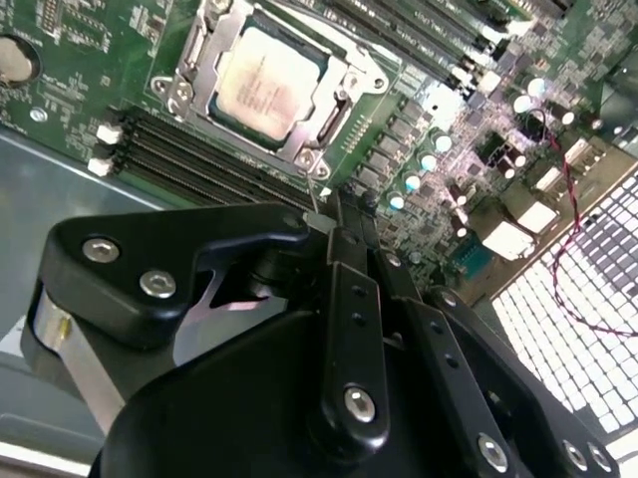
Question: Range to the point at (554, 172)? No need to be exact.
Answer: Estimated at 20 cm.

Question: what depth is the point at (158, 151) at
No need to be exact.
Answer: 22 cm or so.

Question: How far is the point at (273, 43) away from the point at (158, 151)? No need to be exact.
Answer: 9 cm

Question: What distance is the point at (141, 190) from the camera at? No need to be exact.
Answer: Depth: 23 cm.

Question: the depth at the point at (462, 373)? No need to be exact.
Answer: Estimated at 8 cm.

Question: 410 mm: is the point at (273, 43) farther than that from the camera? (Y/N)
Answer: N

